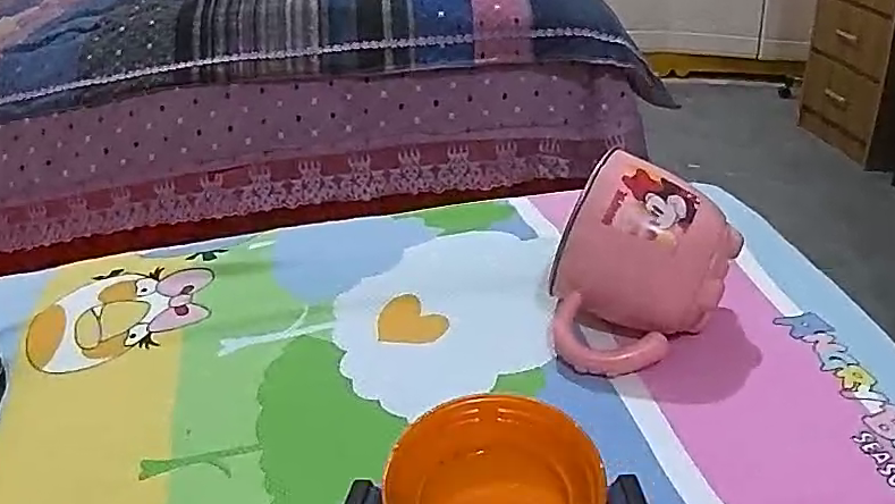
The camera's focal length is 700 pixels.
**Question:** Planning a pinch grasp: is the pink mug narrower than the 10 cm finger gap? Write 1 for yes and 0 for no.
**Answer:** 1

